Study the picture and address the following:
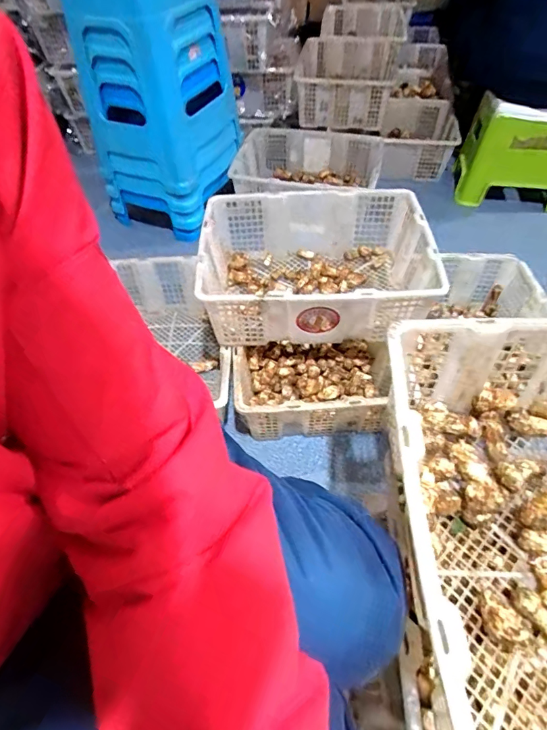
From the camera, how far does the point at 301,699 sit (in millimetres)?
246

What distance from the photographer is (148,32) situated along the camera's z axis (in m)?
1.038

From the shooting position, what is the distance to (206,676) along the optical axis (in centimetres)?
20.7

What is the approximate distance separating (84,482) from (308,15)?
272.5 centimetres

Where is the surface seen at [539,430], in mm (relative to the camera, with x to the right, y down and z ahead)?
(355, 87, 573)

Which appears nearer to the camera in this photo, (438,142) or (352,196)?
(352,196)

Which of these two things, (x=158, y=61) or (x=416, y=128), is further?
(x=416, y=128)

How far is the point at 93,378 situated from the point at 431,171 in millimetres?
1760

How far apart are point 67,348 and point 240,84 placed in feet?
5.431

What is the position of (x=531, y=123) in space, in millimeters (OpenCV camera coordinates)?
(756, -706, 1257)

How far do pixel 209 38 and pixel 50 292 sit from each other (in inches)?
53.69

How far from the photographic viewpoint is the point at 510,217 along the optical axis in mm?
1517

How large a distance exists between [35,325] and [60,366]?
0.021 meters

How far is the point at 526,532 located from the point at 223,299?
568mm

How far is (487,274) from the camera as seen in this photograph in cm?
108.9

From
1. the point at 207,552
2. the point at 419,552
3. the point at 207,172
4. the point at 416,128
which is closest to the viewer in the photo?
the point at 207,552

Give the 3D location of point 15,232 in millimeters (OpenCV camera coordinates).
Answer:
(-106, -55, 177)

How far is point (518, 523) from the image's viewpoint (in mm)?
520

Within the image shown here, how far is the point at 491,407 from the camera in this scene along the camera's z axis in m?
0.553

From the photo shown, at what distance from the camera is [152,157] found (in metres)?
1.244

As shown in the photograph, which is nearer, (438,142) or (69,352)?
(69,352)

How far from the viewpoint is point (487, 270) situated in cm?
108.0

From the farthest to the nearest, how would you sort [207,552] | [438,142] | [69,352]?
[438,142] > [207,552] > [69,352]
